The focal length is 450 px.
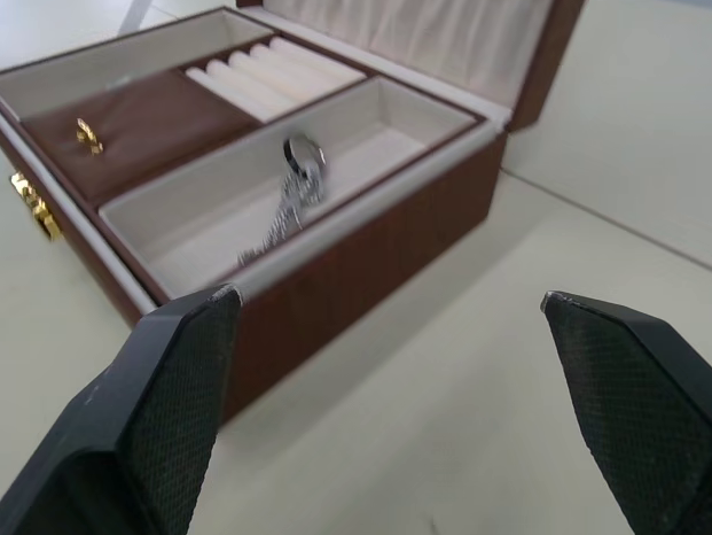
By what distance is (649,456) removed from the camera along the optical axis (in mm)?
68

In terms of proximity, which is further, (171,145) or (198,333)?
(171,145)

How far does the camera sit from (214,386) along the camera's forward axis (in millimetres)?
85

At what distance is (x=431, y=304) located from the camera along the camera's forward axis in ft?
0.65

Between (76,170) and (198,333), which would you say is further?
(76,170)

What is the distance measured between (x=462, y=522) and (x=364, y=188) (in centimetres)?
11.4

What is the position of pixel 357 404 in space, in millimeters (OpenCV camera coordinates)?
(0, 51, 167)

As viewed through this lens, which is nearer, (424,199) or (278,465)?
(278,465)

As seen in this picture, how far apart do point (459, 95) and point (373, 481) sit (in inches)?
6.95

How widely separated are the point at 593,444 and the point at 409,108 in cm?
17.0

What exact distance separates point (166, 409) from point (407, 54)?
230mm

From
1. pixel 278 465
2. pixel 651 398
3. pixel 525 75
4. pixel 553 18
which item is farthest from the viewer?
pixel 525 75

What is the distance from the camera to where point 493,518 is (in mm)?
135

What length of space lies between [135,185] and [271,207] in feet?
0.17

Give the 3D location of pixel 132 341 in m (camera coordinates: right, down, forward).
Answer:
(-0.035, 0.012, 0.069)

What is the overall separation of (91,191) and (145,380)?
0.13m

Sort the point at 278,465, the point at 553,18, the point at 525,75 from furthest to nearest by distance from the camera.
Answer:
1. the point at 525,75
2. the point at 553,18
3. the point at 278,465

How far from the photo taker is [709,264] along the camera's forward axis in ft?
0.69

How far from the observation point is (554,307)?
9.8 cm

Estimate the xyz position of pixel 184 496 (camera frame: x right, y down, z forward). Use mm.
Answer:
(-27, 36, 70)

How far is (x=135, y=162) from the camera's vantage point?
173 millimetres

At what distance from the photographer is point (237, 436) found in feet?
0.52

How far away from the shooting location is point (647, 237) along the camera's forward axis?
0.22 metres
